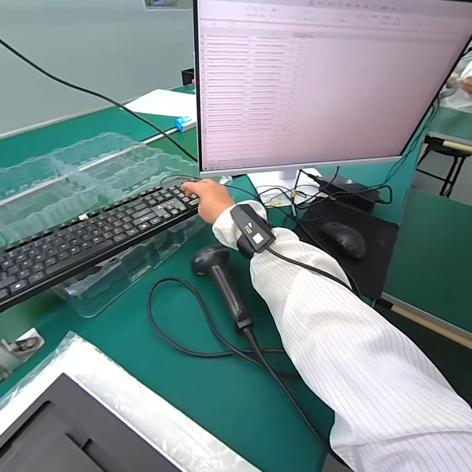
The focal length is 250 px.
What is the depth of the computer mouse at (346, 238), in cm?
55.4
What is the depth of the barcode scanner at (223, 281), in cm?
42.1
